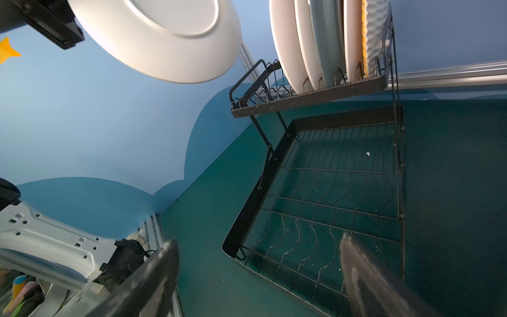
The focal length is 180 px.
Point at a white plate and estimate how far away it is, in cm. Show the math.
Pixel: (177, 40)
Edge pixels: (96, 41), (240, 41)
Size in the image = 240 - 96 = 144 px
Actual size: about 16.9 cm
Depth = focal length * actual size / size in the image = 180 * 16.9 / 144 = 21.1 cm
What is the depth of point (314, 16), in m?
0.192
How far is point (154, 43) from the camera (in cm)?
19.6
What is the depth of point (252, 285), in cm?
35.0
